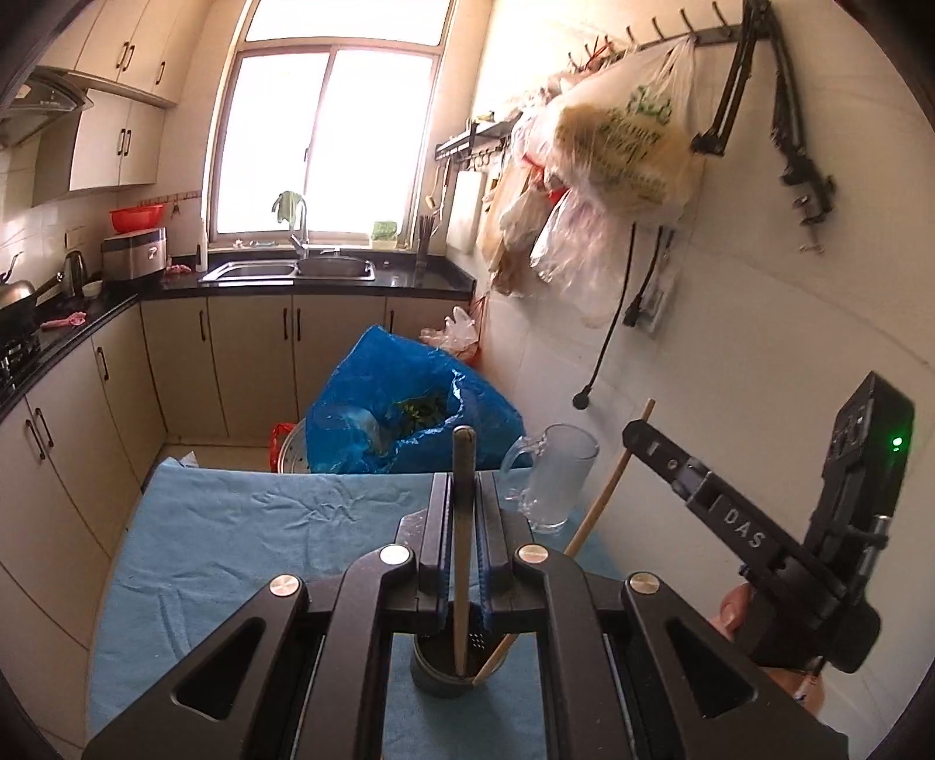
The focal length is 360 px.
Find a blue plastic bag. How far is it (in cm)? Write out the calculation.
Location: (355, 420)
Edges: (317, 400), (504, 398)
Apparent size = √((504 - 317)² + (400 - 398)²) = 187 px
Actual size ≈ 40.6 cm
Depth = focal length × actual size / apparent size = 360 × 40.6 / 187 = 78.2 cm
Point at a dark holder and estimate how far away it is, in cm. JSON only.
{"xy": [433, 653], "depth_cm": 24.5}
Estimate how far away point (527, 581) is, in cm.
7.2
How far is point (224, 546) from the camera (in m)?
0.36
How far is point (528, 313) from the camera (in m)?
0.96
